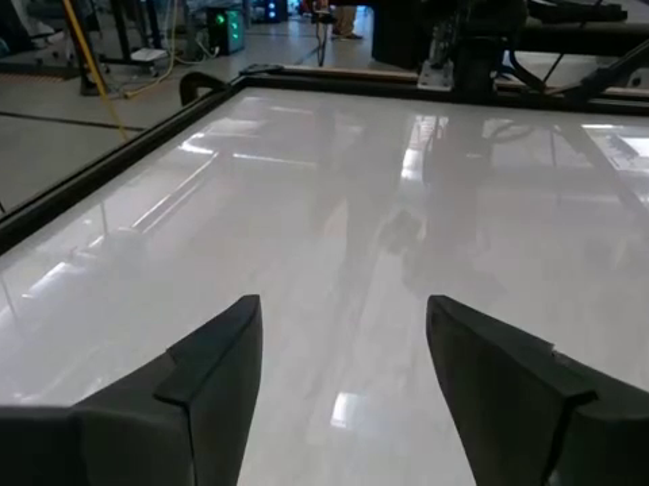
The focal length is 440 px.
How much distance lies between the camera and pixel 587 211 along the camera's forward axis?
41.9 cm

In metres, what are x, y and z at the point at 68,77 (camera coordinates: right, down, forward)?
(-2.406, -1.555, 3.993)

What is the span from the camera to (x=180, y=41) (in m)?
4.357

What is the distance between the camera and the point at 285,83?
74.6 cm

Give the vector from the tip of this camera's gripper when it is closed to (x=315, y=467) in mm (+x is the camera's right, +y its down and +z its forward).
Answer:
(-10, 88, 100)

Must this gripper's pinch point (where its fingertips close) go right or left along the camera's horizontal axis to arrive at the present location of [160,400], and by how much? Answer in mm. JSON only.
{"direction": "left", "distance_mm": 28}

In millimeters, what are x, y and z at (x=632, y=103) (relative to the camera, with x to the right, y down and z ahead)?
(456, -208, 665)

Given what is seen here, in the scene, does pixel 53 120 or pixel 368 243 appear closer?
pixel 368 243

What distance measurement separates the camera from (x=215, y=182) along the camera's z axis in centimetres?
46.1

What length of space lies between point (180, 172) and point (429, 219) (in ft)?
0.898

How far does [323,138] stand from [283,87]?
23.7 centimetres

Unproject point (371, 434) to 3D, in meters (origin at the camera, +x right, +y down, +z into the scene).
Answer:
(0.024, 0.098, 0.224)

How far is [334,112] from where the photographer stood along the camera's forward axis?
0.655 metres

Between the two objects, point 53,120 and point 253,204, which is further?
point 53,120

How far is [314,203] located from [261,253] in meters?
0.094

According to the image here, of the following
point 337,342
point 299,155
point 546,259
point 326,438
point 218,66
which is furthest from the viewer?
point 218,66

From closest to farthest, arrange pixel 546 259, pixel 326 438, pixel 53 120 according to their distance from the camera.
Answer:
pixel 326 438, pixel 546 259, pixel 53 120

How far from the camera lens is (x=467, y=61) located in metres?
0.658

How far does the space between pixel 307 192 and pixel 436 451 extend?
0.285 meters

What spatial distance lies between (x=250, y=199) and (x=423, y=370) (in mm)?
247

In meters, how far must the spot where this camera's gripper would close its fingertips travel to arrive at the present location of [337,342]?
0.173

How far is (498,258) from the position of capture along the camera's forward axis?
13.99 inches

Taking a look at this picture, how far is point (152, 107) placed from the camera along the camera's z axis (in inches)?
128.78

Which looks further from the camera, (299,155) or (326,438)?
(299,155)

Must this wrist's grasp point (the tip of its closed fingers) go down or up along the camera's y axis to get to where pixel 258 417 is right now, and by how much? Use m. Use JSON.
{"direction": "down", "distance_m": 0.073}

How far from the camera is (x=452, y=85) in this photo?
68.8cm

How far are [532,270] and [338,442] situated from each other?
8.29 inches
